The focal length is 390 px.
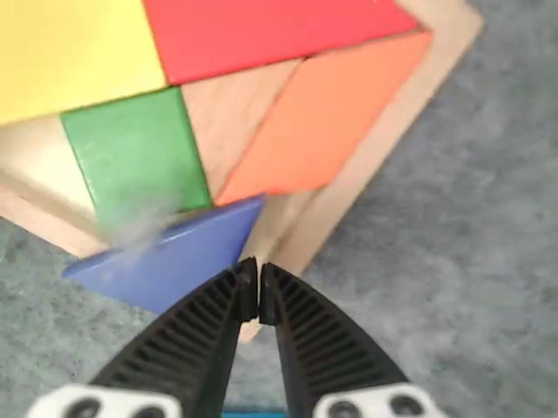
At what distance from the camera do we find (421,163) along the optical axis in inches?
4.84

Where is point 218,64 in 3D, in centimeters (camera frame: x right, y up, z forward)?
(-1.5, 3.8, 10.6)

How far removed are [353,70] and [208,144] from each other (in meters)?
0.04

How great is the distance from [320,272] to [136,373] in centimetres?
7.2

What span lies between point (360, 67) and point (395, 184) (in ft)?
0.13

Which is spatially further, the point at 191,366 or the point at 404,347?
the point at 404,347

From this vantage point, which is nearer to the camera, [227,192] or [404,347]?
[227,192]

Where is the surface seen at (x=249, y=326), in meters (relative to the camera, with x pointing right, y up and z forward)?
(-0.008, -0.041, 0.132)

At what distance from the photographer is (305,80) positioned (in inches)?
4.22

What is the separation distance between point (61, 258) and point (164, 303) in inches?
1.71

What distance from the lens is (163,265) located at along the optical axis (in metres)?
0.11

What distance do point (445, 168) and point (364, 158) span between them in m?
0.03

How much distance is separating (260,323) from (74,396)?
5.8 centimetres

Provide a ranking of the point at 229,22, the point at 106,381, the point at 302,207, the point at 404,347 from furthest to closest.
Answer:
the point at 404,347
the point at 302,207
the point at 229,22
the point at 106,381

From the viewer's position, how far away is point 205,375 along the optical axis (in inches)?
3.25

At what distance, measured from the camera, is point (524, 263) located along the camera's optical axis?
133mm

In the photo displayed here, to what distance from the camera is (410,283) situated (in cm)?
13.7

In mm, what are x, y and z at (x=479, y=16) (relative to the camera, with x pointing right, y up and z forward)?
(52, 48, 102)

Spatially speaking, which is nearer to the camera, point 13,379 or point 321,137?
point 321,137

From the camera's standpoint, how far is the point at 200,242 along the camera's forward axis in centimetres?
11.2

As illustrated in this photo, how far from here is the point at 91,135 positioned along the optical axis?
11.5 centimetres

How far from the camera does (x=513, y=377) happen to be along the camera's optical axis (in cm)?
14.8

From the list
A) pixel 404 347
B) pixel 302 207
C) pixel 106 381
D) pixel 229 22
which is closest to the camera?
pixel 106 381
